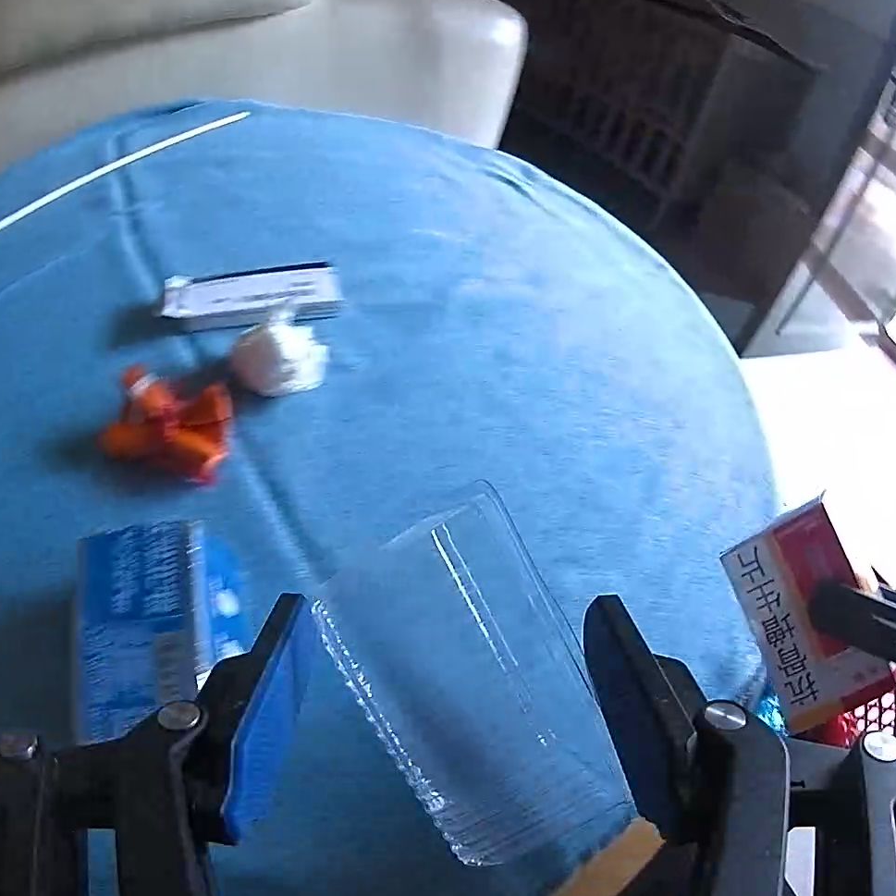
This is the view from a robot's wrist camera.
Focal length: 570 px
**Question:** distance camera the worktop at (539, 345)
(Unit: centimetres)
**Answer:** About 37.8 cm from the camera.

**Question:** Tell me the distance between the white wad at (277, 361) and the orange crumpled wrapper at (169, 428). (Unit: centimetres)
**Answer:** About 6.5 cm apart.

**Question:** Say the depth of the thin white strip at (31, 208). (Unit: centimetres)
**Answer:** Roughly 40.7 cm.

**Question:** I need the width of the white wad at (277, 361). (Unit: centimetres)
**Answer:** About 4.7 cm.

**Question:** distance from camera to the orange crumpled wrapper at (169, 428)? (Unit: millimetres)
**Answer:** Somewhere near 255 mm.

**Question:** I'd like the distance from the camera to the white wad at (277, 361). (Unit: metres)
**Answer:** Its depth is about 0.278 m.

